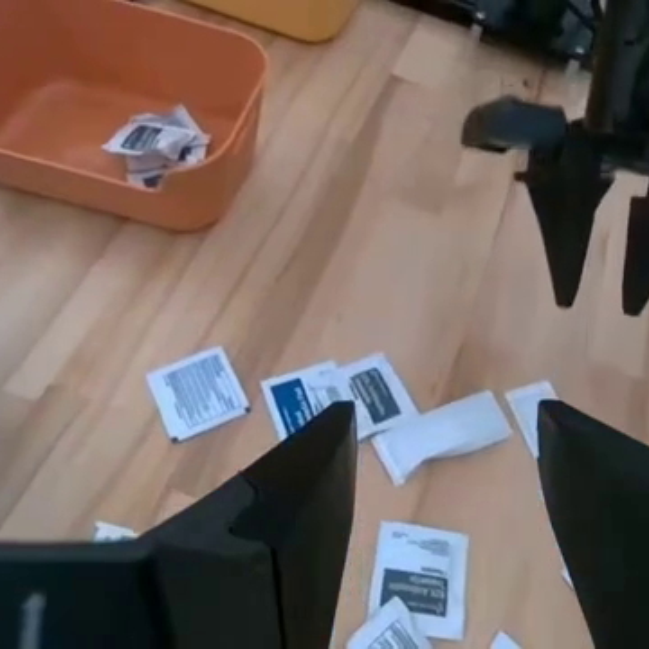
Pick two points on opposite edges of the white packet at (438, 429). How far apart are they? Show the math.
Physical span ≈ 2.9 cm
Edge pixels: (431, 412), (450, 455)
Apparent span = √((450 - 431)² + (455 - 412)²) = 47 px
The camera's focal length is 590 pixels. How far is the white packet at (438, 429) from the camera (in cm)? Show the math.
Distance from the camera = focal length × physical span / apparent span = 590 × 2.9 / 47 = 36.4 cm
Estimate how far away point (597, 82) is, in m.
0.298
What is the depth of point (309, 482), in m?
0.072
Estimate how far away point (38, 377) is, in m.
0.346
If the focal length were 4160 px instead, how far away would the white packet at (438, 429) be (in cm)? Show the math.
Distance from the camera = focal length × physical span / apparent span = 4160 × 2.9 / 47 = 256.7 cm
